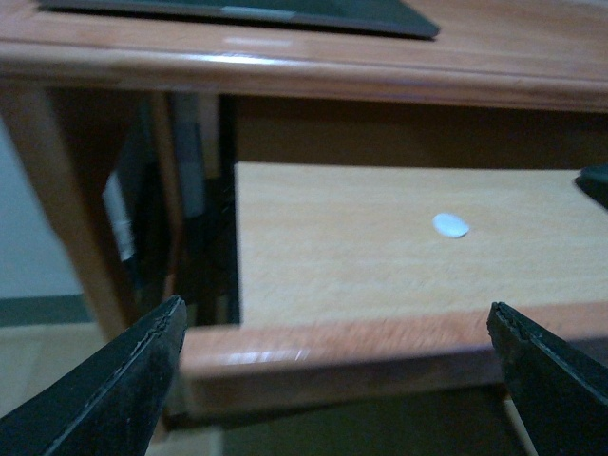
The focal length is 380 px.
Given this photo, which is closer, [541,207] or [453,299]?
[453,299]

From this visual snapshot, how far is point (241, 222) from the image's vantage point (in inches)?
9.15

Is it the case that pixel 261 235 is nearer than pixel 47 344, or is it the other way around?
pixel 261 235

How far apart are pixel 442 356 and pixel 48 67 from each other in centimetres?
25.4

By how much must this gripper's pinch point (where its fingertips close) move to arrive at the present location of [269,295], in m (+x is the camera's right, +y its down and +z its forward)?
(-0.026, 0.010, 0.092)

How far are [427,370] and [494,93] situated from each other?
0.208 meters

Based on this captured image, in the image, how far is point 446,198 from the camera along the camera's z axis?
28.1 cm

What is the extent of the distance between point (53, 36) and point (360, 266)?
0.219m

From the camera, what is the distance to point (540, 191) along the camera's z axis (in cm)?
30.3

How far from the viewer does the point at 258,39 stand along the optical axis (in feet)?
0.829

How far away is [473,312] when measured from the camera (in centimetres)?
18.0

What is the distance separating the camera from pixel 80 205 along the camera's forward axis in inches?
11.75

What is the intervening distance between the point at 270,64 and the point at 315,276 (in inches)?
5.19

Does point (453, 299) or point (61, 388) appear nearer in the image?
point (61, 388)

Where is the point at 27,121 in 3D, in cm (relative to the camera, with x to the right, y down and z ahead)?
(-17.7, -7.2, 24.0)

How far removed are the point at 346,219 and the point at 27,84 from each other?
0.206m

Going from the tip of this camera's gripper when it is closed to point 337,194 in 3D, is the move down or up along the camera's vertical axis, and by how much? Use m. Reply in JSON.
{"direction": "up", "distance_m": 0.049}

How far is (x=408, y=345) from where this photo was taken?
0.163 metres

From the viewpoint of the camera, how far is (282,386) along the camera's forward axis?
0.161m

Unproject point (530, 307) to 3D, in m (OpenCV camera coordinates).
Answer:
(0.116, 0.038, 0.193)

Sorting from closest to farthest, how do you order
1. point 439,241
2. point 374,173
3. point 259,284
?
point 259,284 < point 439,241 < point 374,173

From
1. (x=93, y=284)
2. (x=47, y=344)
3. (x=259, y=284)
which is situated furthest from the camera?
(x=47, y=344)

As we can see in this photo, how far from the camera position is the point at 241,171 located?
0.891 feet

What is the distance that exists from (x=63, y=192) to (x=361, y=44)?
0.814 ft

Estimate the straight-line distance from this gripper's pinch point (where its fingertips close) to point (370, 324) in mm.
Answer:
74

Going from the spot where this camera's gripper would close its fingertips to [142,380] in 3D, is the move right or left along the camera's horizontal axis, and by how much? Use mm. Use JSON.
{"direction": "left", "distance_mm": 43}

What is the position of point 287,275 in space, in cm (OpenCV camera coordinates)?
(-0.9, 2.3, 20.6)
